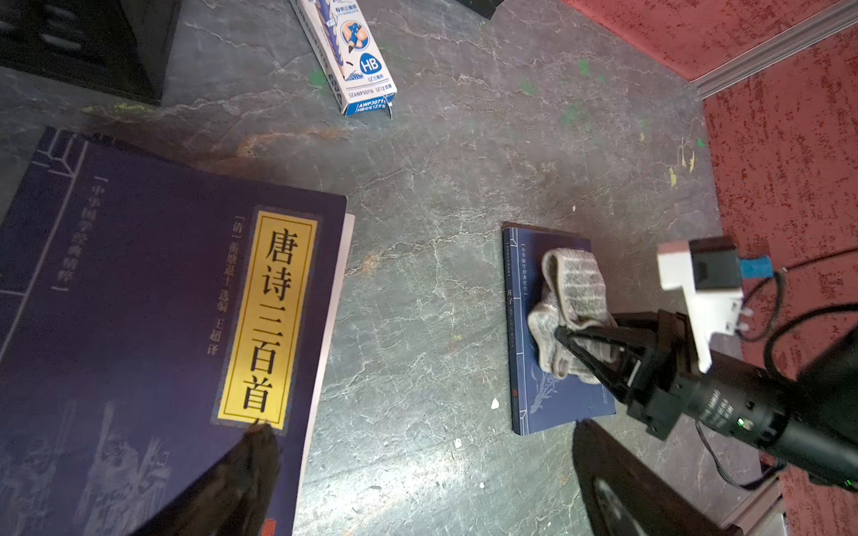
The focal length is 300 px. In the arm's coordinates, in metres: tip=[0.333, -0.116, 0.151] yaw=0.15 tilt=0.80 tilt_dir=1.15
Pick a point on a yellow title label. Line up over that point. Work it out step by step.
Yellow title label: at (257, 382)
Going straight down, the gripper lands at: (332, 374)
Error right in the picture ~ -0.047 m
Error up in the picture ~ 0.008 m, after correcting for the viewing angle (in raw pixels, the point is below the landing spot)
Picture right, in the arm's axes = (cos(yaw), sin(yaw)) = (cos(0.15), sin(0.15)) = (0.989, 0.149)
Picture up, in the arm's axes = (-sin(yaw), cos(yaw)) = (-0.149, 0.989)
Move = error right * picture right + error up * picture up = -0.047 * (0.989, 0.149) + 0.008 * (-0.149, 0.989) = (-0.048, 0.001) m
New position = tip + move = (0.333, -0.116) + (-0.048, 0.001) = (0.285, -0.115) m
Distance to move = sqrt((-0.048)**2 + 0.001**2) = 0.048 m
Lined up before moving (within 0.02 m)? 0.048 >= 0.02, so no
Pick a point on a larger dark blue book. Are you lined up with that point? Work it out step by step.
Larger dark blue book: at (171, 272)
Going straight down, the gripper lands at: (332, 374)
Error right in the picture ~ -0.086 m
Error up in the picture ~ 0.055 m
Picture right, in the arm's axes = (cos(yaw), sin(yaw)) = (cos(0.15), sin(0.15)) = (0.989, 0.149)
Picture up, in the arm's axes = (-sin(yaw), cos(yaw)) = (-0.149, 0.989)
Move = error right * picture right + error up * picture up = -0.086 * (0.989, 0.149) + 0.055 * (-0.149, 0.989) = (-0.093, 0.042) m
New position = tip + move = (0.333, -0.116) + (-0.093, 0.042) = (0.240, -0.074) m
Distance to move = sqrt((-0.093)**2 + 0.042**2) = 0.102 m
Lined up (within 0.02 m)? 0.102 >= 0.02, so no
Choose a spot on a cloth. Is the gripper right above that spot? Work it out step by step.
Cloth: at (573, 306)
Going straight down, the gripper lands at: (332, 374)
Error right in the picture ~ 0.215 m
Error up in the picture ~ 0.047 m
Picture right, in the arm's axes = (cos(yaw), sin(yaw)) = (cos(0.15), sin(0.15)) = (0.989, 0.149)
Picture up, in the arm's axes = (-sin(yaw), cos(yaw)) = (-0.149, 0.989)
Move = error right * picture right + error up * picture up = 0.215 * (0.989, 0.149) + 0.047 * (-0.149, 0.989) = (0.206, 0.079) m
New position = tip + move = (0.333, -0.116) + (0.206, 0.079) = (0.539, -0.037) m
Distance to move = sqrt(0.206**2 + 0.079**2) = 0.221 m
Lined up (within 0.02 m)? 0.221 >= 0.02, so no
